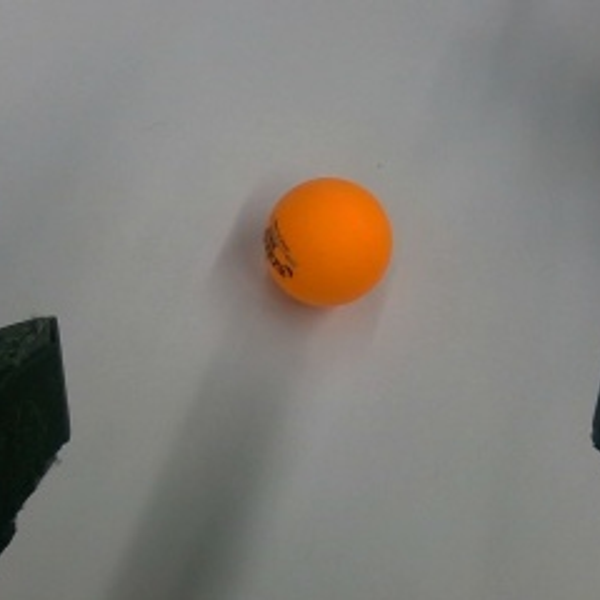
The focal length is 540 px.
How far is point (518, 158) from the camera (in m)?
0.23
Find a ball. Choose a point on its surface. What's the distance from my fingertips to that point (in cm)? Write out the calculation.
Where the fingertips would meet: at (328, 336), depth ~ 11.4 cm
Ball: at (328, 241), depth ~ 15.8 cm
Ahead = object depth - fingertip depth = 15.8 - 11.4 = 4.4 cm
Right of the fingertips ~ 0.4 cm
Down from the fingertips ~ -2.5 cm
Straight-line distance = sqrt(ahead**2 + right**2 + down**2) = sqrt(4.4**2 + 0.4**2 + (-2.5)**2) = 5.1 cm
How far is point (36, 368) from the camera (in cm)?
7.7
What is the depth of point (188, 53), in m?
0.22
